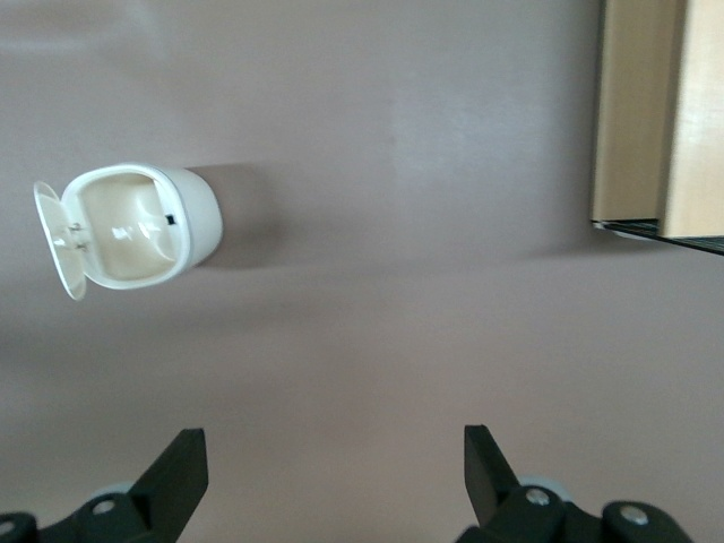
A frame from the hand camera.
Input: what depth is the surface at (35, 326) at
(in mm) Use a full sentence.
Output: In this image, the depth of the surface at (35, 326) is roughly 632 millimetres.
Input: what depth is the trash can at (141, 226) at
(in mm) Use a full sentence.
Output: In this image, the depth of the trash can at (141, 226) is roughly 491 millimetres.
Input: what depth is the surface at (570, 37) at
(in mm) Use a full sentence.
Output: In this image, the depth of the surface at (570, 37) is roughly 527 millimetres.
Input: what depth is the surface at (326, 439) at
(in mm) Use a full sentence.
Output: In this image, the depth of the surface at (326, 439) is roughly 656 millimetres.
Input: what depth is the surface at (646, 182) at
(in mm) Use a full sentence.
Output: In this image, the depth of the surface at (646, 182) is roughly 529 millimetres.
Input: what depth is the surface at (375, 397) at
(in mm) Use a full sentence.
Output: In this image, the depth of the surface at (375, 397) is roughly 639 millimetres.
